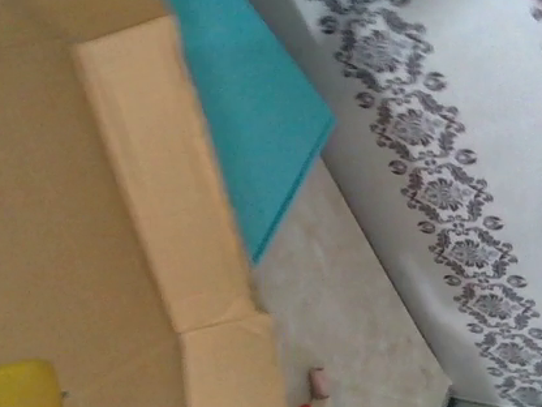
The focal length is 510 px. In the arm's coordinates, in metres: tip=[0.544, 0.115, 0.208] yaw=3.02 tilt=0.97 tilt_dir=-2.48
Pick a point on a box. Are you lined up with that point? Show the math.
Box: at (61, 213)
Going straight down, the gripper lands at: (8, 327)
Error right in the picture ≈ 0.014 m
Error up in the picture ≈ 0.048 m
Picture right, in the arm's axes = (cos(yaw), sin(yaw)) = (cos(3.02), sin(3.02)) = (-0.993, 0.121)
Picture up, in the arm's axes = (-sin(yaw), cos(yaw)) = (-0.121, -0.993)
Move = error right · picture right + error up · picture up = 0.014 · (-0.993, 0.121) + 0.048 · (-0.121, -0.993) = (-0.020, -0.046) m
New position = tip + move = (0.544, 0.115) + (-0.020, -0.046) = (0.524, 0.069) m
Distance to move = √((-0.020)² + (-0.046)²) = 0.050 m
Lined up (within 0.02 m)? 0.050 ≥ 0.02, so no
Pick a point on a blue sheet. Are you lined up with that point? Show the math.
Blue sheet: at (270, 121)
Going straight down, the gripper lands at: (8, 327)
Error right in the picture ≈ 0.133 m
Error up in the picture ≈ 0.115 m
Picture right, in the arm's axes = (cos(yaw), sin(yaw)) = (cos(3.02), sin(3.02)) = (-0.993, 0.121)
Picture up, in the arm's axes = (-sin(yaw), cos(yaw)) = (-0.121, -0.993)
Move = error right · picture right + error up · picture up = 0.133 · (-0.993, 0.121) + 0.115 · (-0.121, -0.993) = (-0.146, -0.098) m
New position = tip + move = (0.544, 0.115) + (-0.146, -0.098) = (0.398, 0.017) m
Distance to move = √((-0.146)² + (-0.098)²) = 0.176 m
Lined up (within 0.02 m)? 0.176 ≥ 0.02, so no
